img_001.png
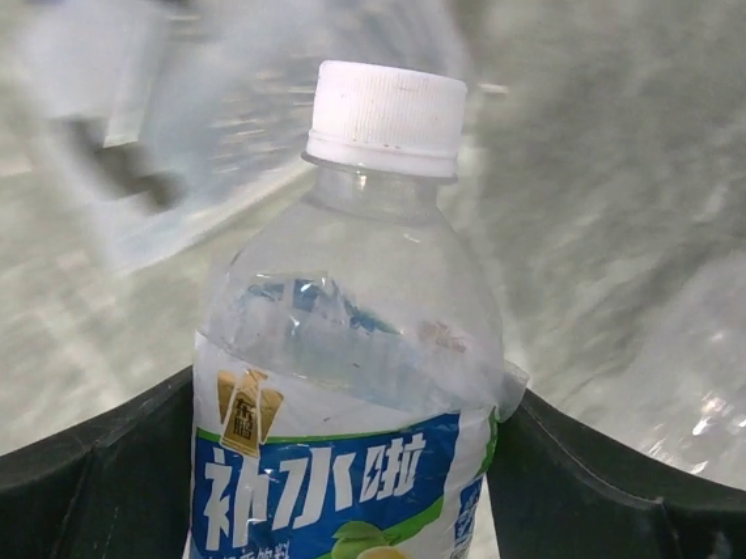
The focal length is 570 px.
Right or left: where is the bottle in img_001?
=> right
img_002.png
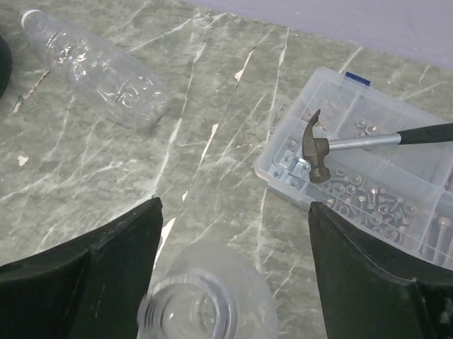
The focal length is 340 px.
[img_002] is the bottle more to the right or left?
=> left
